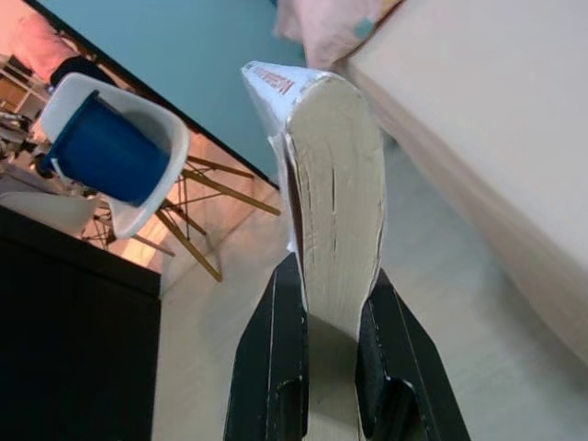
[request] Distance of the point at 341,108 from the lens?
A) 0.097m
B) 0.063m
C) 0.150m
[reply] B) 0.063m
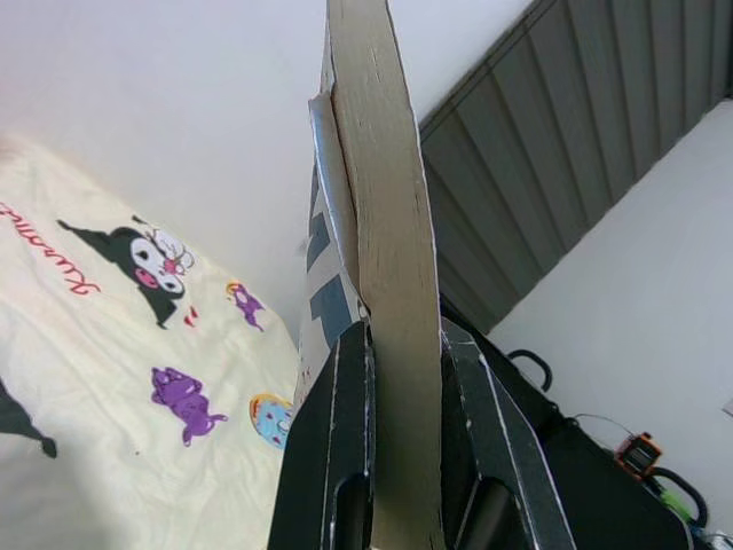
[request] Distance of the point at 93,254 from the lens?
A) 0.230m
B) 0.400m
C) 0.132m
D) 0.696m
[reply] D) 0.696m
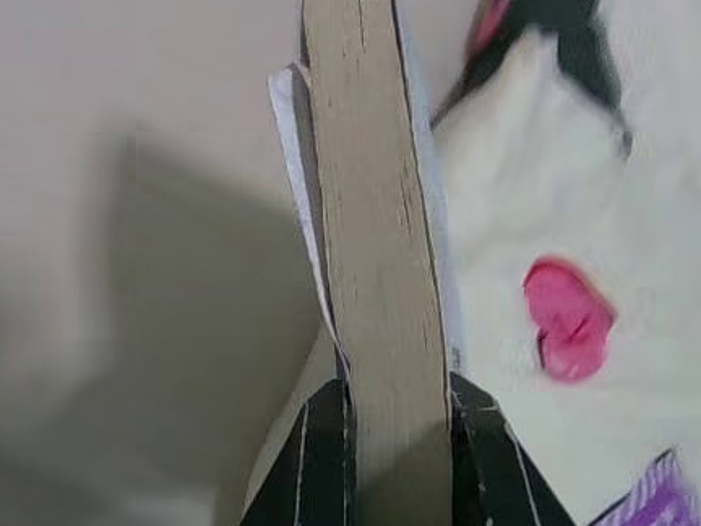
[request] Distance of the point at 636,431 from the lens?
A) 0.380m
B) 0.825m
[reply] A) 0.380m
